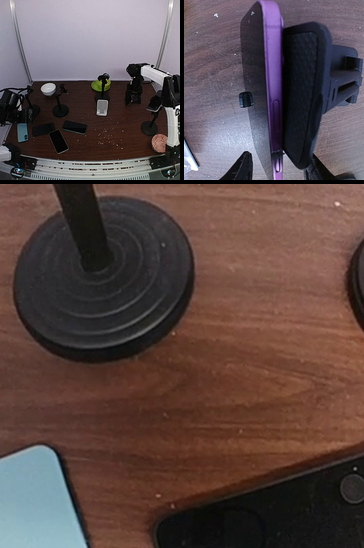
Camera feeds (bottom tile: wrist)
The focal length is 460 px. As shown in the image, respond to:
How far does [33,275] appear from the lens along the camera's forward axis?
26.6 cm

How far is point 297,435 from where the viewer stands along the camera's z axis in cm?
24.7

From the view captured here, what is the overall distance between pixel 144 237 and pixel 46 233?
0.063m

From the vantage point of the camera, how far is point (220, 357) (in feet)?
0.863

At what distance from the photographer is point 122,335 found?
0.827 ft

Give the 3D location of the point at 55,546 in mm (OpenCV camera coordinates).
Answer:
(-69, 93, 224)

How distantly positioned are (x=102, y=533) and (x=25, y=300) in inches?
5.59

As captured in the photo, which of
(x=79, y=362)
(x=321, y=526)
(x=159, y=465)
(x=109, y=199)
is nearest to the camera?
(x=321, y=526)

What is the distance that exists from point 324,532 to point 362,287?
0.479 ft

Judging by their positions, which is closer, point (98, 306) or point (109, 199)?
point (98, 306)

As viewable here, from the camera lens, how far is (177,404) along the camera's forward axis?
0.255m

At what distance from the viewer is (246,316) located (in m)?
0.271

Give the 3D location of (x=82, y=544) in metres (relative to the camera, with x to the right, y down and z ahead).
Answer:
(-0.054, 0.092, 0.224)

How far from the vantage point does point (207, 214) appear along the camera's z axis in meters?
0.297

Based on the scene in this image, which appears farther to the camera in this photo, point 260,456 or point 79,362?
point 79,362

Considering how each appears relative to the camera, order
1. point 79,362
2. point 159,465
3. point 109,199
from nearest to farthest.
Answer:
point 159,465, point 79,362, point 109,199

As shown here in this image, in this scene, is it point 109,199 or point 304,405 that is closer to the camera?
point 304,405

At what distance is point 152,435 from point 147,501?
0.118 feet

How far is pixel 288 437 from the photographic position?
0.247m

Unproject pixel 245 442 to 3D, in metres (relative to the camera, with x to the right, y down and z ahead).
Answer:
(0.035, 0.042, 0.246)

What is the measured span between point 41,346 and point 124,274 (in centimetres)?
6.5

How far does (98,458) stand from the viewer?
9.67 inches

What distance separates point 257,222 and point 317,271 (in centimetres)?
5.2
